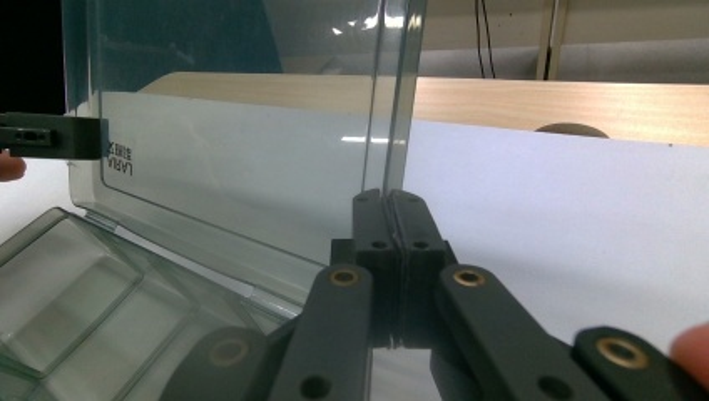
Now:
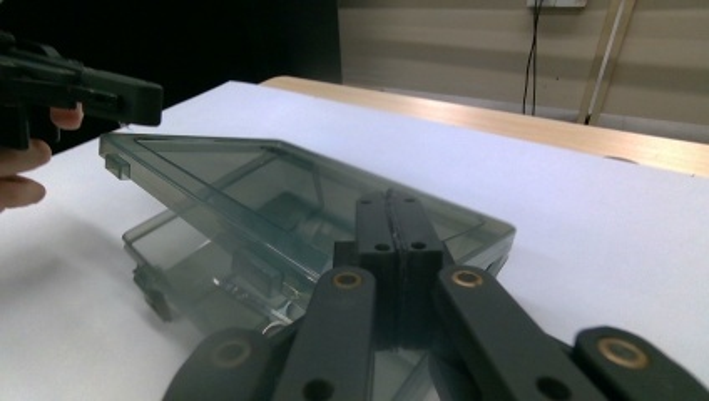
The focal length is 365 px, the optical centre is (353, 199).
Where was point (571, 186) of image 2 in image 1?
[500, 190]
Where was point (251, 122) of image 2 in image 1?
hidden
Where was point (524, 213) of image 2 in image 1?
hidden
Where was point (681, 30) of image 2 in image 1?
out of view
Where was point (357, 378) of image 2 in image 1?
on the gripper
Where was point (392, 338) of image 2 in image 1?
on the gripper
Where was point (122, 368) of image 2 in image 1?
out of view
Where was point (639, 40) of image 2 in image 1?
out of view
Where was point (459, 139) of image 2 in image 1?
hidden
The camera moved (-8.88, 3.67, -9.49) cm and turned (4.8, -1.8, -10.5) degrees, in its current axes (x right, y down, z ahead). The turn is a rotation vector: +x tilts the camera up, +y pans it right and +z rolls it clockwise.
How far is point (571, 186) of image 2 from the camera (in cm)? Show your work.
In image 1: (500, 190)
Lens distortion: small
With the camera's turn undone = (500, 190) rotated by (-4.8, 1.8, 10.5) degrees = (510, 249)
Shift in y = 249 − 186 = 63 px
Pixels from centre = 249 − 199 = 50 px
Depth = (focal length × move down − pixels from centre × move ahead) / shift = (365 × 3.67 − 50 × (-9.49)) / 63 = (1339.55 − (-474.5)) / 63 = 1814.05 / 63 = 28.8 cm
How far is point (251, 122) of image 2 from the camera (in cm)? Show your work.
In image 1: hidden, so can't triangulate
Depth ≈ 45.5 cm
